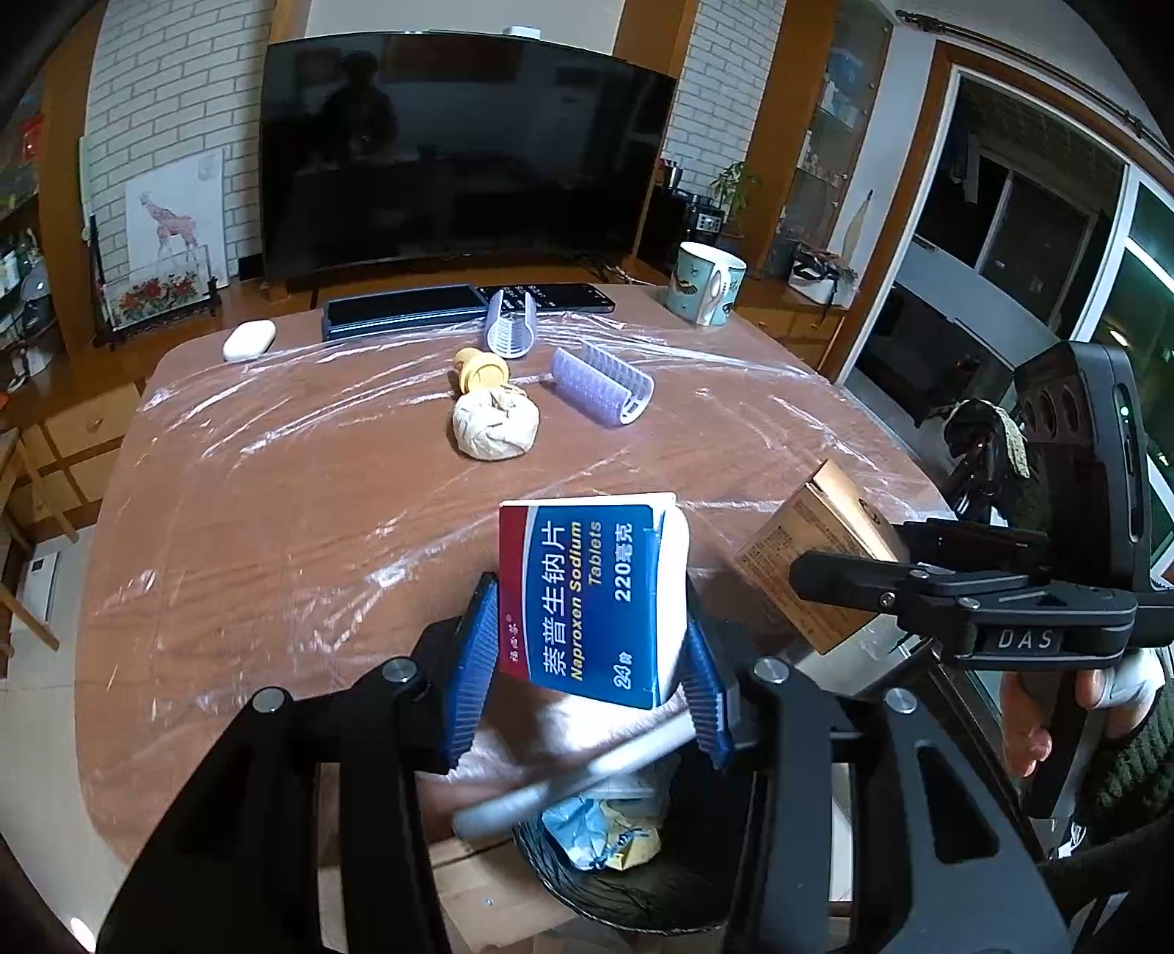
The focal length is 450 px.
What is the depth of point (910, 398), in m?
2.405
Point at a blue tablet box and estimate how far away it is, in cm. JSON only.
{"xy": [588, 595], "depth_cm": 9.3}
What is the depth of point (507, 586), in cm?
10.6
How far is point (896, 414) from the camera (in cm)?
240.7
